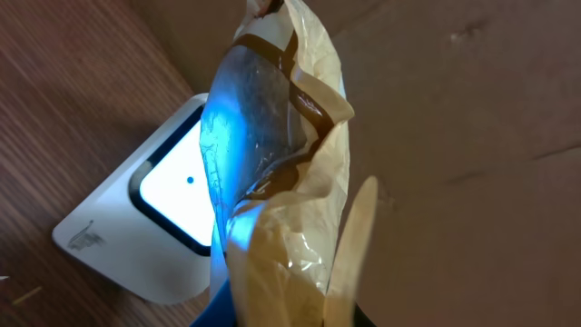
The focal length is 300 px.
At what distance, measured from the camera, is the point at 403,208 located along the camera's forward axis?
0.854 feet

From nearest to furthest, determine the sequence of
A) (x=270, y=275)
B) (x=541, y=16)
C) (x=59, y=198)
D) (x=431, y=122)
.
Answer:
(x=270, y=275) < (x=541, y=16) < (x=59, y=198) < (x=431, y=122)

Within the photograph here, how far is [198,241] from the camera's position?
0.575ft

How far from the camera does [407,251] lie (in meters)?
0.280

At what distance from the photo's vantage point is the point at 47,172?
189 mm

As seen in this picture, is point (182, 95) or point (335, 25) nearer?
point (335, 25)

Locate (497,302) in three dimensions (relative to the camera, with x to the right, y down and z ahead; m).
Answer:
(0.187, 0.126, 0.261)

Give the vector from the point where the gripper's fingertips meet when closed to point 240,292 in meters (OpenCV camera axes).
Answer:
(-0.010, -0.006, -0.030)

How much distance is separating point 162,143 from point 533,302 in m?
0.315

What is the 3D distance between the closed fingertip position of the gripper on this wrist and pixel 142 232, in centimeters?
10.5

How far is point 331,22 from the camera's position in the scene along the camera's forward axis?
0.217m

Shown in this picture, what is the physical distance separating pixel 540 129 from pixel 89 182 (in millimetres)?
303

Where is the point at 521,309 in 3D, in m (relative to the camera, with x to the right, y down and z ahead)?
(0.202, 0.127, 0.252)

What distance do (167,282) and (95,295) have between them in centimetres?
5.0

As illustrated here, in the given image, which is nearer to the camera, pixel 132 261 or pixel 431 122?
pixel 132 261

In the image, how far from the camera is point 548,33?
0.543 feet

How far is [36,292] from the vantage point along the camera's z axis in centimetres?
16.6

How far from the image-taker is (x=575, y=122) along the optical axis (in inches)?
7.01

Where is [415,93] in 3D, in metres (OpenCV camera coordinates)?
(0.092, -0.050, 0.213)

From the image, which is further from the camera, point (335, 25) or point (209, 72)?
point (209, 72)

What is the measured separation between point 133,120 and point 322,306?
0.233 metres

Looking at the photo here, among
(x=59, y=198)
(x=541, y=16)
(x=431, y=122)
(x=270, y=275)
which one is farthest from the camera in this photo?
(x=431, y=122)

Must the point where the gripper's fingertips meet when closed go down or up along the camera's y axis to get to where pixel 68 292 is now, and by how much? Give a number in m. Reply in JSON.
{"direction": "down", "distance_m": 0.044}

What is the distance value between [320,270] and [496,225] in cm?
22.4

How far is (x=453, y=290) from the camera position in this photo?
276 mm

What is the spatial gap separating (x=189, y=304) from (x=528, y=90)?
0.903 feet

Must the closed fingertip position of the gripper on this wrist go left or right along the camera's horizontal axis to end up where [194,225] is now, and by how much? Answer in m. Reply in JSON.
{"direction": "left", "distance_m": 0.055}
